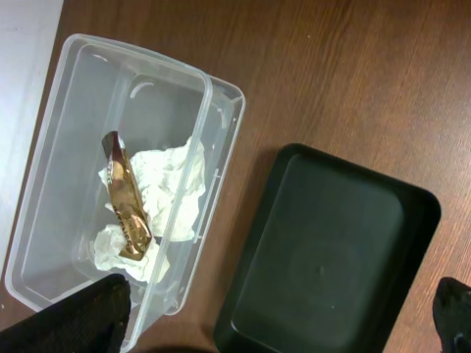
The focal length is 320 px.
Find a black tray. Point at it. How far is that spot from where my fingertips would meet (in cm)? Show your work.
Where the fingertips would meet: at (279, 292), depth: about 9.5 cm
Black tray: at (344, 225), depth: about 38.4 cm
Ahead = object depth - fingertip depth = 38.4 - 9.5 = 28.9 cm
Right of the fingertips: about 7.9 cm
Down from the fingertips: about 2.5 cm
Straight-line distance = sqrt(ahead^2 + right^2 + down^2) = sqrt(28.9^2 + 7.9^2 + 2.5^2) = 30.1 cm
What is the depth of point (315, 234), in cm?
39.3
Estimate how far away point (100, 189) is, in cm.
45.8
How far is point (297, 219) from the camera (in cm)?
39.7
